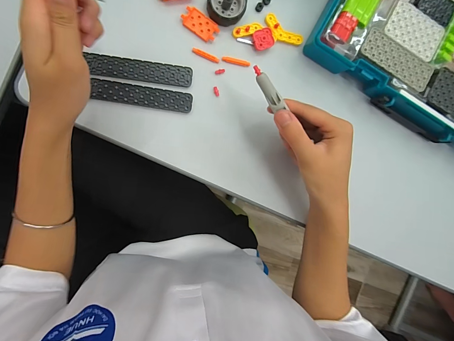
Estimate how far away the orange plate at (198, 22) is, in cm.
32.6
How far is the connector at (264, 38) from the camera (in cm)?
33.3
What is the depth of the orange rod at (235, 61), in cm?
33.3
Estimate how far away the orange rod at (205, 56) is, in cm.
32.8
